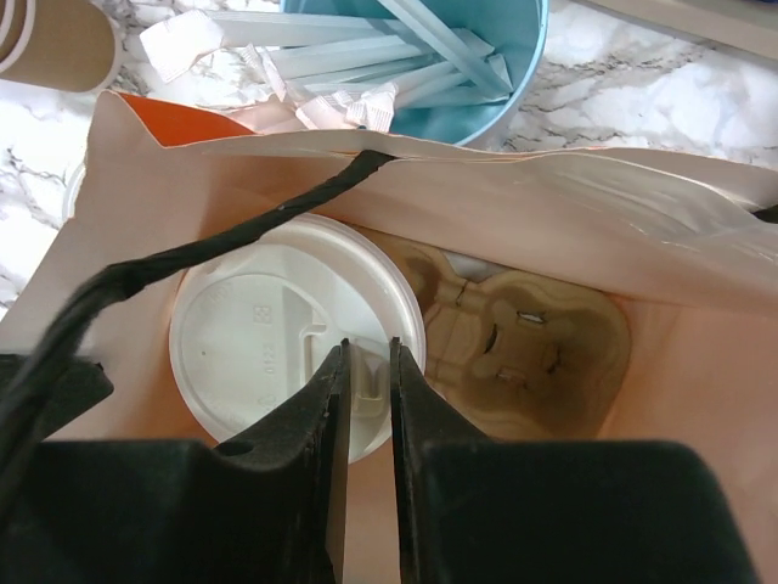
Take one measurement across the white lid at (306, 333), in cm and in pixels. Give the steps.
Physical size ~ 8.3 cm
Endpoints: (173, 314), (424, 351)
Apparent size = sqrt((424 - 173)**2 + (351 - 314)**2) = 254 px
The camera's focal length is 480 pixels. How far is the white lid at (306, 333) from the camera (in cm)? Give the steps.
Depth = focal length * physical size / apparent size = 480 * 8.3 / 254 = 15.7 cm
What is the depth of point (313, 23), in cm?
19.4
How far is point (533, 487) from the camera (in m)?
0.032
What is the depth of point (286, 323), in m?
0.150
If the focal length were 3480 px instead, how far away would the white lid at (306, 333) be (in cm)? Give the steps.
Depth = focal length * physical size / apparent size = 3480 * 8.3 / 254 = 113.7 cm
